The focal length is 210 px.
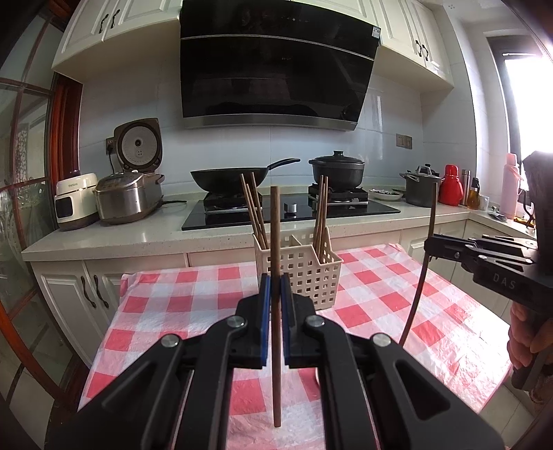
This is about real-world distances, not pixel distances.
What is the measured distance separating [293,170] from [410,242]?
2.339 feet

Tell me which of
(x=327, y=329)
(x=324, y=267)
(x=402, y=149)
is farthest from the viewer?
(x=402, y=149)

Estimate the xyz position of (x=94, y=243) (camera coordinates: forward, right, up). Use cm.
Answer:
(48.7, -56.4, -5.0)

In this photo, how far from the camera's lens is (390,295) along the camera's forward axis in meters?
0.420

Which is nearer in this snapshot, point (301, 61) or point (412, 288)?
point (412, 288)

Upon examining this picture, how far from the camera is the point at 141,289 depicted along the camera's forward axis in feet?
1.447

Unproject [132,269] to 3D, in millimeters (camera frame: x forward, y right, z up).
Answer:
(524, -426, -125)

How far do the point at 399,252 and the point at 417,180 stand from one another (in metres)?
0.468

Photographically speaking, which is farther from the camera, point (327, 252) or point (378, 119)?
point (378, 119)

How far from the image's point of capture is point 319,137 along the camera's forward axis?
1.127 metres

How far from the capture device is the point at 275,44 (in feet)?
2.164

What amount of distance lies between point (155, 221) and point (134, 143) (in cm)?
47.5

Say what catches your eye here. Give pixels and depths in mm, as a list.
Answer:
- red-and-white checked table [194,297]: 437 mm
- wok [227,178]: 700 mm
- lidded black pot [337,171]: 806 mm
- counter [138,238]: 530 mm
- cream slotted utensil basket [311,273]: 359 mm

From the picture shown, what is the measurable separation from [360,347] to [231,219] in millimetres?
620

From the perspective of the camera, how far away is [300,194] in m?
1.086

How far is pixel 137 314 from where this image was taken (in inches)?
14.14

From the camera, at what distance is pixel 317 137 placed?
1.123 meters

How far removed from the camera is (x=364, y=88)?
0.867 metres
